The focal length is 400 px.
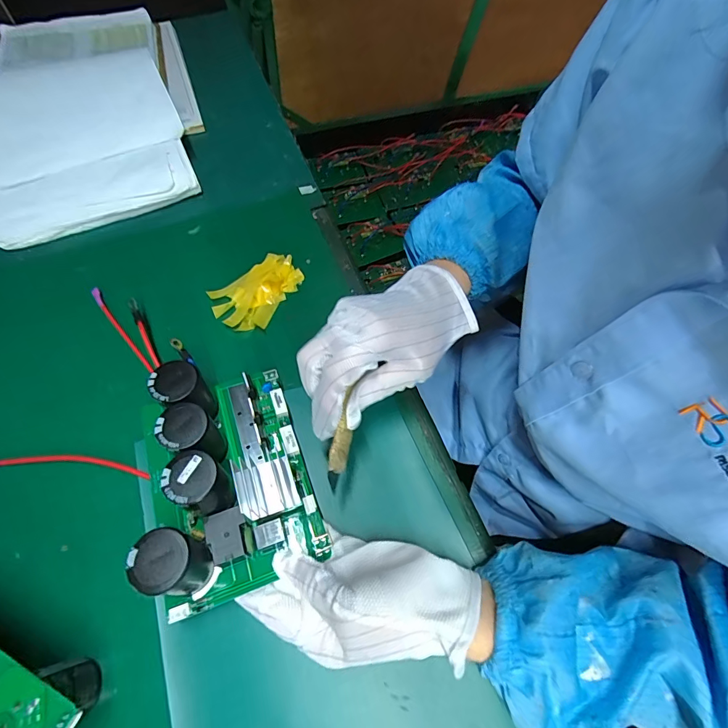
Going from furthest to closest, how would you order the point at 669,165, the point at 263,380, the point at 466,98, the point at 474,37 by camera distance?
the point at 466,98, the point at 474,37, the point at 263,380, the point at 669,165

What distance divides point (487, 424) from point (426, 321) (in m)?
0.168

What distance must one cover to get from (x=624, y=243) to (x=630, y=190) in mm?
28

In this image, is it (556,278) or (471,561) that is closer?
(556,278)

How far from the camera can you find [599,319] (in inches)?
9.02

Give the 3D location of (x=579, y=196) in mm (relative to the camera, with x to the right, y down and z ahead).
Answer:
(127, -99, 238)

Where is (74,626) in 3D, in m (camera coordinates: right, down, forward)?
(-0.206, 0.187, 0.287)

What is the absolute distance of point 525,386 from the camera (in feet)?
0.968

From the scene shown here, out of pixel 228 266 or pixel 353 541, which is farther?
pixel 228 266

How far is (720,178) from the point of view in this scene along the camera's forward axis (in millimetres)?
171

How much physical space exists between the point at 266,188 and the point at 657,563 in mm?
517

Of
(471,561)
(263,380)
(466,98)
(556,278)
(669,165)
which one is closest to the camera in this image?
(669,165)

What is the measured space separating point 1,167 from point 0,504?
13.85 inches

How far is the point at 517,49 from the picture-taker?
2.991 ft

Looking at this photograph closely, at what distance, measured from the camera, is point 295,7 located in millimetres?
676

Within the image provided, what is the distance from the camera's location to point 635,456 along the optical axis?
0.235 meters

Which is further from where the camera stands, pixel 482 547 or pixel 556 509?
pixel 556 509

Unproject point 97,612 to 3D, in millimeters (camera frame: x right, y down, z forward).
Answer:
(-193, 180, 292)

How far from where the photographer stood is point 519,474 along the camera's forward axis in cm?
37.6

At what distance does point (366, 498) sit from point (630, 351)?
0.672ft

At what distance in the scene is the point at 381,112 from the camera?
0.949 metres

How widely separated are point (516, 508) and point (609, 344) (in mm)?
257

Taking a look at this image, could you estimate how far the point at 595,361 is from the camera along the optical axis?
235 mm
